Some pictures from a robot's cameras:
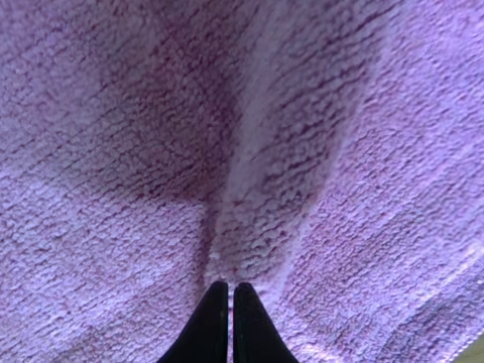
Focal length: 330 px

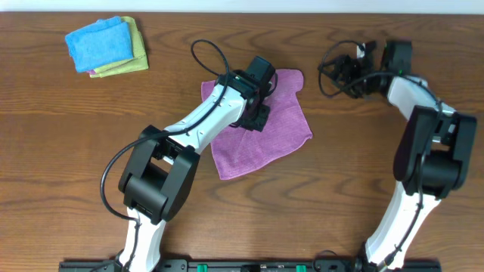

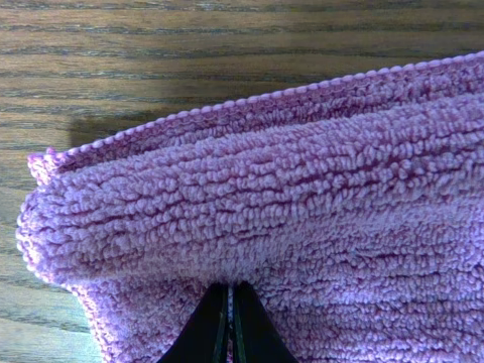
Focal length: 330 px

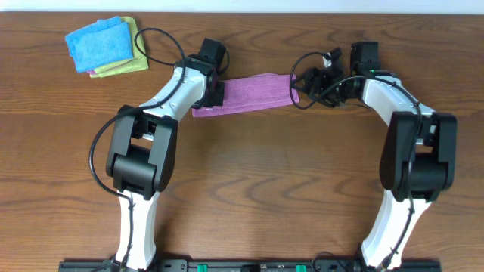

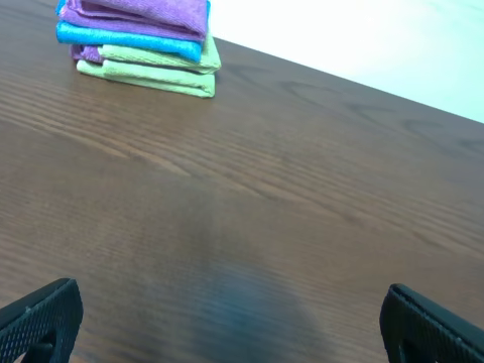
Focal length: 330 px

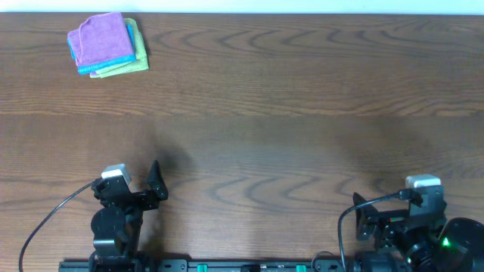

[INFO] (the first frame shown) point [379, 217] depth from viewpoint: 0.13 m.
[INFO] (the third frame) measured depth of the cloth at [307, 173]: 0.07 m.
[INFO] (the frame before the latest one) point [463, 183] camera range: 0.45 m.
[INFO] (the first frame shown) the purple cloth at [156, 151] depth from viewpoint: 0.12 m.
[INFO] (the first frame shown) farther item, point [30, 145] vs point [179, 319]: Point [179, 319].
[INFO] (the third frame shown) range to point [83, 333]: 0.10 m.
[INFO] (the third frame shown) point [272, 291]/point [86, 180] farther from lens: Point [272, 291].
